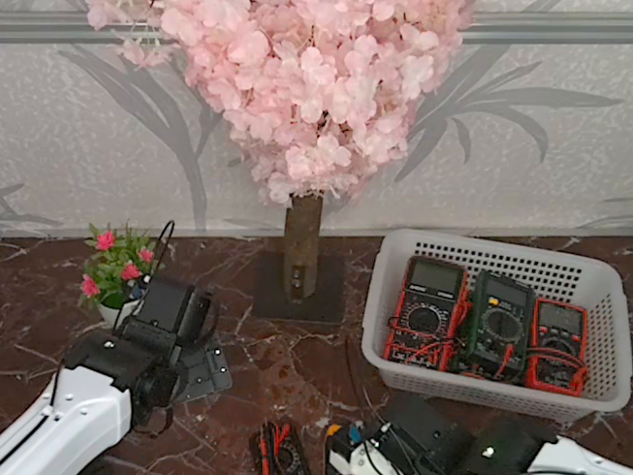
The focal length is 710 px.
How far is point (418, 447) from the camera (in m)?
0.631
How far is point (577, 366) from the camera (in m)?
0.983
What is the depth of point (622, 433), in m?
0.990
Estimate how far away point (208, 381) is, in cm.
79.2
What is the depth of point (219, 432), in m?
0.994
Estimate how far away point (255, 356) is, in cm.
107.3
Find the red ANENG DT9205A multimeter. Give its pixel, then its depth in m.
(427, 326), 1.003 m
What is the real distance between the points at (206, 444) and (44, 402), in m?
0.455
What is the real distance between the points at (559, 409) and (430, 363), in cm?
17.9
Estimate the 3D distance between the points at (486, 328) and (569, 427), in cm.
17.9
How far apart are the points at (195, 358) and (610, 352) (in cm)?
57.7
